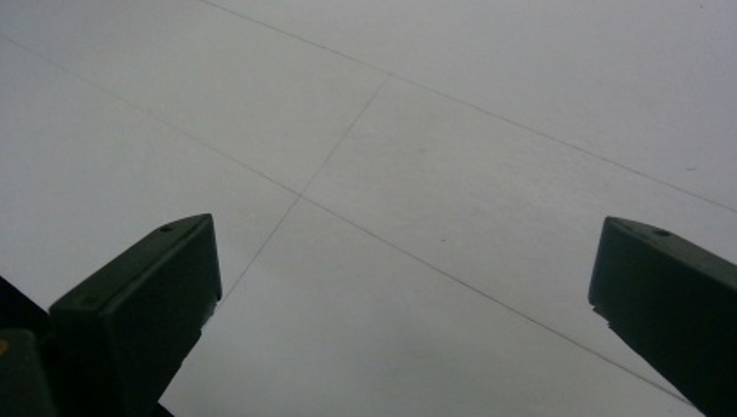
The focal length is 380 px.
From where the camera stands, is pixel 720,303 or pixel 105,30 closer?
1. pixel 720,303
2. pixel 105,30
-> 1
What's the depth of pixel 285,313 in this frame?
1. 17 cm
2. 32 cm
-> 1
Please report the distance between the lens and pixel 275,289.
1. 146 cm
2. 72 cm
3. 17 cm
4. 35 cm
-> 3
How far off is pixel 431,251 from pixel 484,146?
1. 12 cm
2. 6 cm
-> 2
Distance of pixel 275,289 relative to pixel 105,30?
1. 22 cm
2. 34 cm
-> 1
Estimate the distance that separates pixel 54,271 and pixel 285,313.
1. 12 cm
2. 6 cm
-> 1
